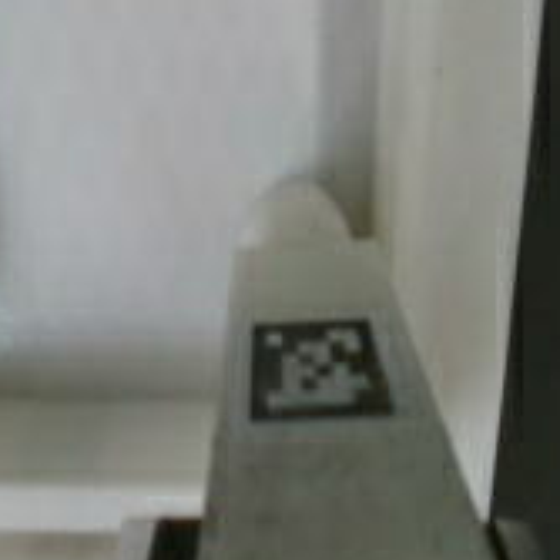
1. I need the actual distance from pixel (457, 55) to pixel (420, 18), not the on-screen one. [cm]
0.9
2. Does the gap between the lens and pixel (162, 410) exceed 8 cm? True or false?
True
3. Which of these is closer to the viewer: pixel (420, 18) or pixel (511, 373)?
pixel (420, 18)
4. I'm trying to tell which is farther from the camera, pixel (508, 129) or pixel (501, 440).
pixel (501, 440)
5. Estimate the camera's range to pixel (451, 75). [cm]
10.5
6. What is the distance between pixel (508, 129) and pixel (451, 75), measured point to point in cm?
1.4
